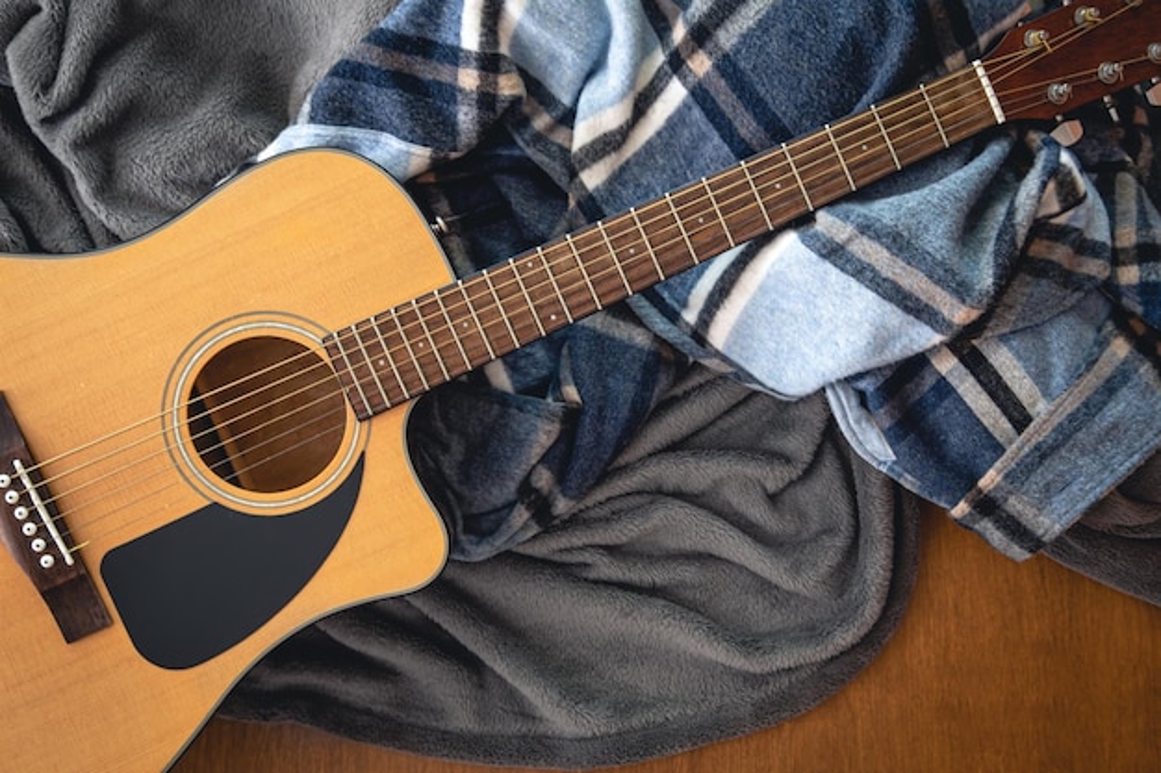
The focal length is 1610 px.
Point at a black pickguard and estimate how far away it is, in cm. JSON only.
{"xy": [219, 575], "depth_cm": 101.2}
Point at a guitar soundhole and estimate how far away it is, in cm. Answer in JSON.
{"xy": [266, 414], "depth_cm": 105.6}
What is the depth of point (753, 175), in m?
1.013
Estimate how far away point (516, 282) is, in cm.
101.1
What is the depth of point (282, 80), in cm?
115.4
